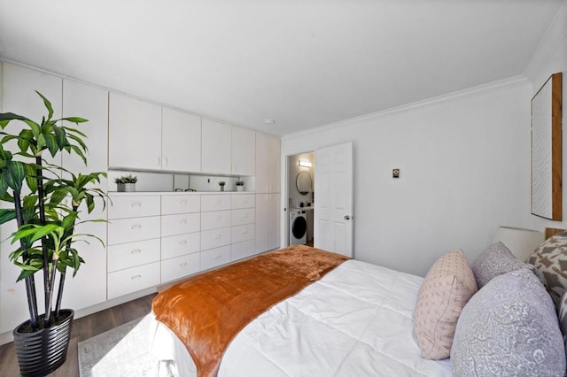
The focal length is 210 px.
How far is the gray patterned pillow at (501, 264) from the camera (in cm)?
110.0
